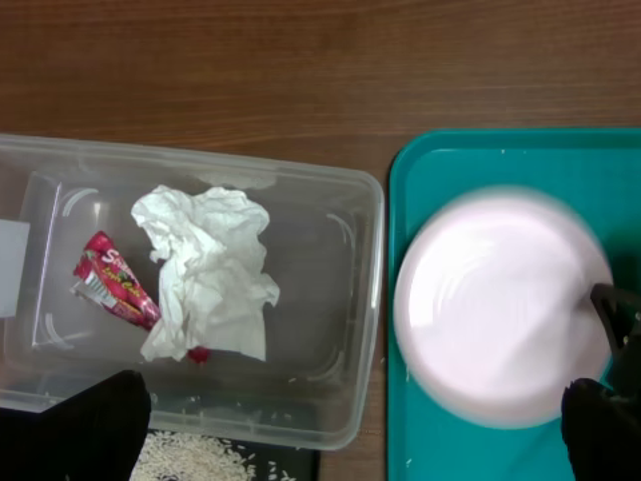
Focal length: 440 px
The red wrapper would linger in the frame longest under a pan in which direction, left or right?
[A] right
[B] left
B
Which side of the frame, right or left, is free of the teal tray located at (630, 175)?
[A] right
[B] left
B
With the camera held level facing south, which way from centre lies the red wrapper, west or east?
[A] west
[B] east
B
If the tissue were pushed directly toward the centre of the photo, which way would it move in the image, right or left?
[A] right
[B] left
A
